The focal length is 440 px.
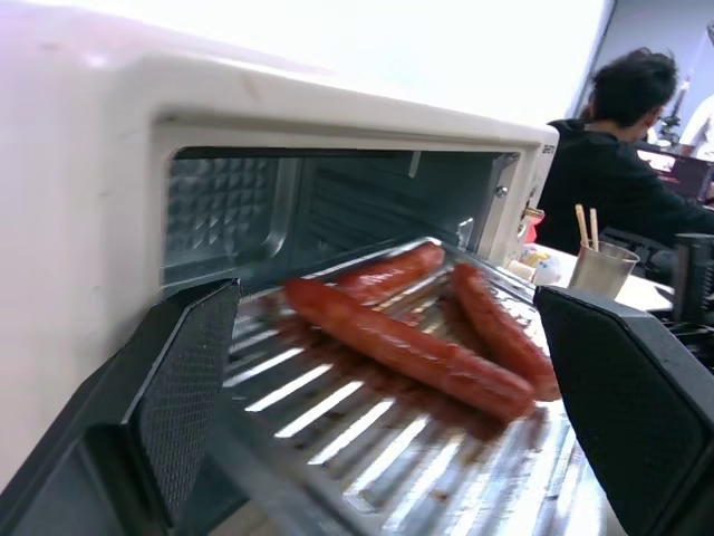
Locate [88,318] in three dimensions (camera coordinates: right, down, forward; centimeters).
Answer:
(-5.6, 1.0, 9.0)

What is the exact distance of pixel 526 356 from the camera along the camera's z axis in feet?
0.703

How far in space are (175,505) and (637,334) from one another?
0.079 meters

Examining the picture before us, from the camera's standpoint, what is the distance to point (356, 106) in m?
0.136

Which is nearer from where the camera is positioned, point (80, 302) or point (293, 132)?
point (80, 302)

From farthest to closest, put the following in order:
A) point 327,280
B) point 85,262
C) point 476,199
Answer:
point 476,199 → point 327,280 → point 85,262

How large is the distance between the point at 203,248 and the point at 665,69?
1138 mm

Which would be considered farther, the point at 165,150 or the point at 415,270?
the point at 415,270

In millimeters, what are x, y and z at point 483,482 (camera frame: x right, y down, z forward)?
(45, 75, 153)

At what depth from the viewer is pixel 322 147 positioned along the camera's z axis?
14.6 centimetres

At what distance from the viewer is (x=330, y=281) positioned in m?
0.248

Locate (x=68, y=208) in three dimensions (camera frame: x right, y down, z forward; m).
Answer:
(-0.056, -0.012, 0.085)

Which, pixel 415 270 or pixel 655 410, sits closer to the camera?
pixel 655 410

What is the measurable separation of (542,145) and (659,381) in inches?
12.34

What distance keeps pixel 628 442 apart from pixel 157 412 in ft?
0.240

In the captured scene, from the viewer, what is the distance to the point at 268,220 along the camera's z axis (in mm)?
420

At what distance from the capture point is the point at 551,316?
0.098 meters

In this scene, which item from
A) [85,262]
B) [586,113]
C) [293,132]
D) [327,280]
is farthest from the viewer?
[586,113]

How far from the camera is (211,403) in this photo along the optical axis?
0.280 feet

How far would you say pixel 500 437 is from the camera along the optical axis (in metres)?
0.178

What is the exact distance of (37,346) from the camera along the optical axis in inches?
3.73

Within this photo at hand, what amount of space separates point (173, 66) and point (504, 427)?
176mm

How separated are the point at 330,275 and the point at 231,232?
0.167m
